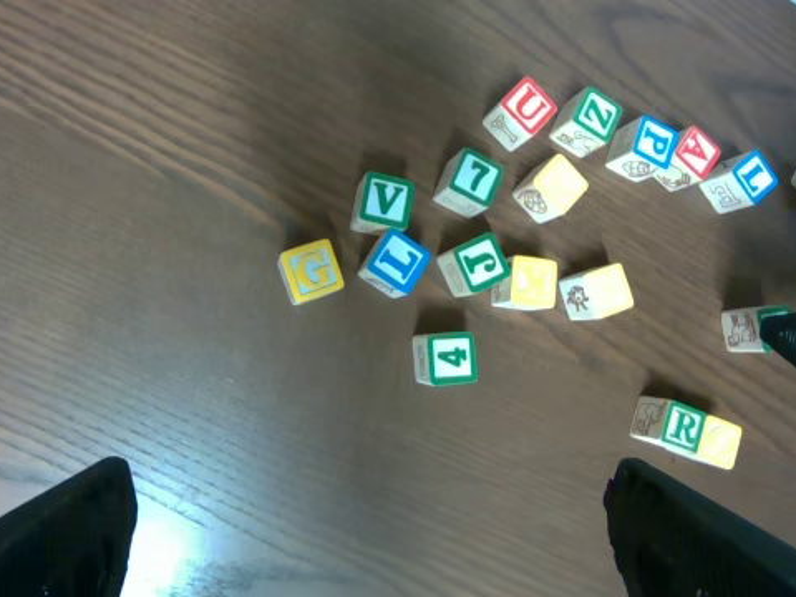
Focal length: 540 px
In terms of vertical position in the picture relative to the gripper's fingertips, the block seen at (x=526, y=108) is further up.
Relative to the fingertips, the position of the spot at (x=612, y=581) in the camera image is lower.
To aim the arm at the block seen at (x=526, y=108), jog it 103 mm to the right and 30 mm up.
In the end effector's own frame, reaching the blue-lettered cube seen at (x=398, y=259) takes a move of 19 mm to the right, 48 mm down and 227 mm forward.
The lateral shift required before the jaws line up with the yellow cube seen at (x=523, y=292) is 97 mm to the right.
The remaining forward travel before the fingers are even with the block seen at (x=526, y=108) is 295 mm.
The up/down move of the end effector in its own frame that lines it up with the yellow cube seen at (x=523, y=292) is 72 mm down.
